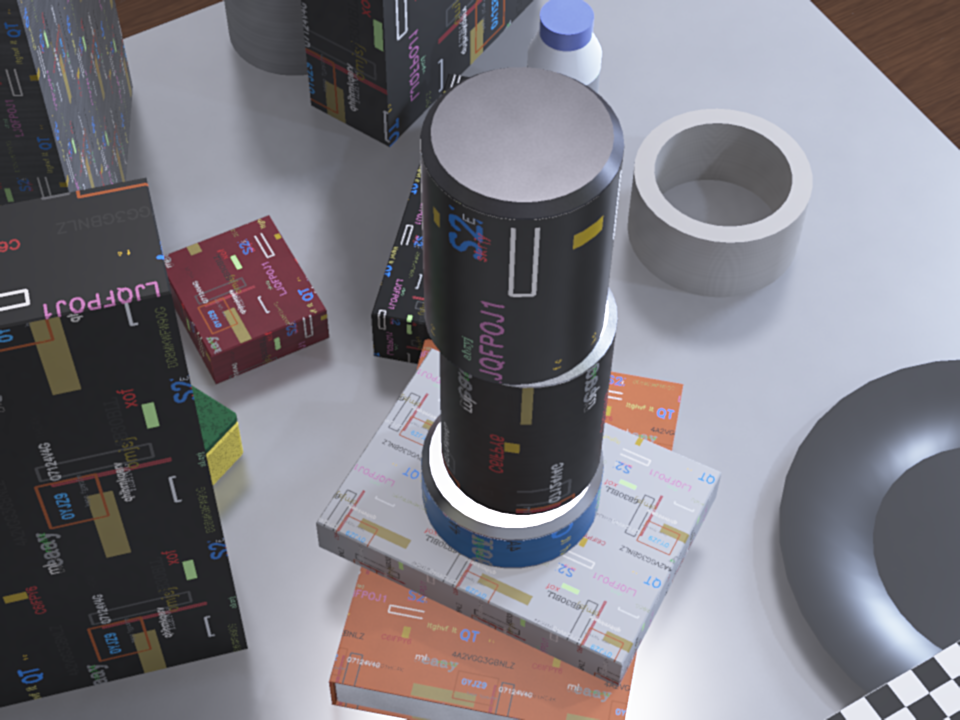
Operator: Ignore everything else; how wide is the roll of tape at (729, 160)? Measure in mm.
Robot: 95 millimetres
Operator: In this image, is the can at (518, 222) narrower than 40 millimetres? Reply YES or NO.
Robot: NO
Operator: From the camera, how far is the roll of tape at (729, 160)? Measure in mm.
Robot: 1012 millimetres
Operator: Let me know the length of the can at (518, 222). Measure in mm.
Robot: 126 millimetres
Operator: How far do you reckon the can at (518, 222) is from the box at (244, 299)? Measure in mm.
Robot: 353 millimetres
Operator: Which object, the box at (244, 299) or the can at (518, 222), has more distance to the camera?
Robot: the box
